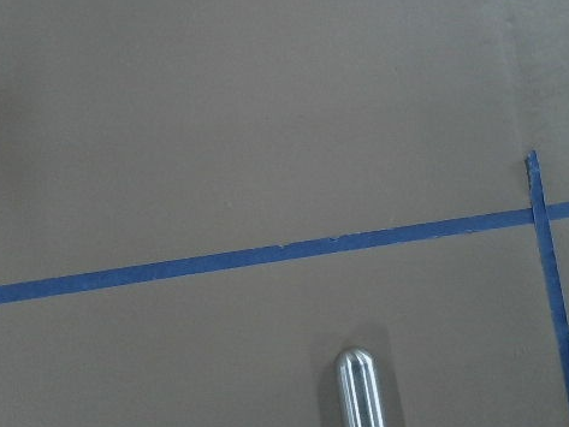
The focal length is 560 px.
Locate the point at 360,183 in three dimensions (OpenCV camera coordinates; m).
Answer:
(0.047, -0.019, 0.342)

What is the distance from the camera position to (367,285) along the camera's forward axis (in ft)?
1.105

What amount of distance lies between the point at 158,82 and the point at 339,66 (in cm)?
11.1

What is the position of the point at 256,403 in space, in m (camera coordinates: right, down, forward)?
(-0.016, 0.109, 0.326)

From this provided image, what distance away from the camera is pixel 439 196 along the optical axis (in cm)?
34.5

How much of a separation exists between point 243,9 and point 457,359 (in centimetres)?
25.2

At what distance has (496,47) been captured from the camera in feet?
1.172

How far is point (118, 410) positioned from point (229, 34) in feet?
0.753

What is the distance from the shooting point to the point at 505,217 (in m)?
0.347

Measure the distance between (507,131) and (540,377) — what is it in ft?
0.508

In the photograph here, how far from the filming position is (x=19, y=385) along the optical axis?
1.040 feet

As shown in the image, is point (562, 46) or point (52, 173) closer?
point (52, 173)

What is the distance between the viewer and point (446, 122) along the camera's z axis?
350mm

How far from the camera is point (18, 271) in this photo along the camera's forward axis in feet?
1.058

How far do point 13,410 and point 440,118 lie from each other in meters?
0.301

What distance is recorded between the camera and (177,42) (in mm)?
341

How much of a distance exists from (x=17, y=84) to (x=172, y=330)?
0.169 metres

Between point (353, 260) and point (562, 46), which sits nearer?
point (353, 260)

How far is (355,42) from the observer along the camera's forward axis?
1.149 ft

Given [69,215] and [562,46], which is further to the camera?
[562,46]

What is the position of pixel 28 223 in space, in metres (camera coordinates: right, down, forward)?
(-0.145, 0.005, 0.325)
